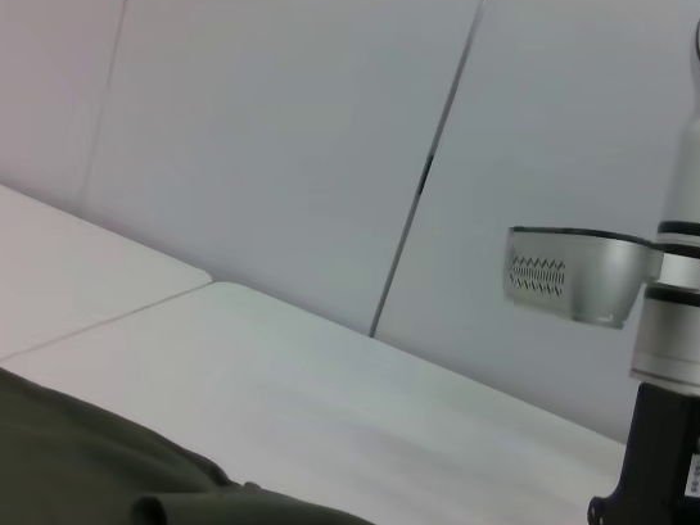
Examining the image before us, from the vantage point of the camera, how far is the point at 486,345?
31.77 inches

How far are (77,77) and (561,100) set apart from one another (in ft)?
1.752

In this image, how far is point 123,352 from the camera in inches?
24.59

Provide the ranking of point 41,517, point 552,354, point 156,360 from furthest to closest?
point 552,354 → point 156,360 → point 41,517

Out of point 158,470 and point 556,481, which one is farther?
point 556,481

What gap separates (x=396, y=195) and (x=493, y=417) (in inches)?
9.56

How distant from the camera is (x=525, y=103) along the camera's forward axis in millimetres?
754

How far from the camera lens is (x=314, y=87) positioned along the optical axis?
0.813m

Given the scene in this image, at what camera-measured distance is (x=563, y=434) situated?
73.8cm

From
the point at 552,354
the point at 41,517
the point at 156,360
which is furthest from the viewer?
the point at 552,354

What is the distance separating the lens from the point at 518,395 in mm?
804

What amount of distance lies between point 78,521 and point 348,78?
0.526 m

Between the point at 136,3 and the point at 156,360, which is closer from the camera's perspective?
the point at 156,360

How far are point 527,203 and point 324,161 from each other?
21.4 cm

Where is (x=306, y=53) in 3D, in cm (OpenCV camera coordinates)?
(-4.5, -21.7, 80.9)

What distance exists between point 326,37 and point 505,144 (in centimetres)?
21.2

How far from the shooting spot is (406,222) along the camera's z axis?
809 millimetres

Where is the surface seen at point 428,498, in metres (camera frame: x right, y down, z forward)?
(0.055, 0.165, 0.552)

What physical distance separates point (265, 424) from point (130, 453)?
5.22 inches

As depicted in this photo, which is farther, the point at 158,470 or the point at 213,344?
the point at 213,344

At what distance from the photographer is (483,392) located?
779 mm

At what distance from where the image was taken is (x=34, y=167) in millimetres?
931

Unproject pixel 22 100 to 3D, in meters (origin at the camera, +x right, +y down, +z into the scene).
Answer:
(-0.383, -0.190, 0.917)
